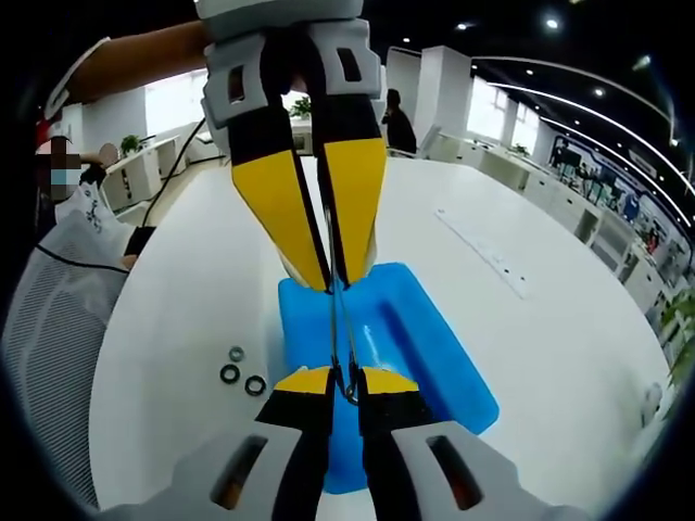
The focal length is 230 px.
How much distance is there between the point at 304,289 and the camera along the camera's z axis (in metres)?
0.196

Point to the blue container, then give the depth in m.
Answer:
[434,359], 0.171 m

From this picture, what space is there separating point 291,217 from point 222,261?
0.882 feet

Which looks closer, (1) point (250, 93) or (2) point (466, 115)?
(1) point (250, 93)

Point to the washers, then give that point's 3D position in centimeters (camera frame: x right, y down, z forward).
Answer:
(230, 372), at (-10.4, 9.4, 16.7)

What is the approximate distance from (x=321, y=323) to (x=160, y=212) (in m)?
2.899

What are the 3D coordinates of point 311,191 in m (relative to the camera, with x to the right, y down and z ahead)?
(-0.085, -0.163, 0.484)

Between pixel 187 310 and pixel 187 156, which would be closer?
pixel 187 310

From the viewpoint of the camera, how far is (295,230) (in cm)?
6.7

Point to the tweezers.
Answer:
(339,327)

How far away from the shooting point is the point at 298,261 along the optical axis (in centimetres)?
6.9

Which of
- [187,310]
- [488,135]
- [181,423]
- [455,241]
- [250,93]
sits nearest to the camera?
[250,93]

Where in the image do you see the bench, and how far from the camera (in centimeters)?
(521, 217), 51.5 centimeters

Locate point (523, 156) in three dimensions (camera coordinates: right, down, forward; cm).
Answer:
(412.2, -257.5, 382.5)

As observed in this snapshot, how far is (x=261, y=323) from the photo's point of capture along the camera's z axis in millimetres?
214

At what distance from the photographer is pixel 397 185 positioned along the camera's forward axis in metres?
0.562

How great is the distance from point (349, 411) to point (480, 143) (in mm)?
3699

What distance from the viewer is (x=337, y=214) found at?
0.069m

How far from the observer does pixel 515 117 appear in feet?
12.351

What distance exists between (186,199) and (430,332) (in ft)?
1.932

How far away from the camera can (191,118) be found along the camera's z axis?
2859 mm
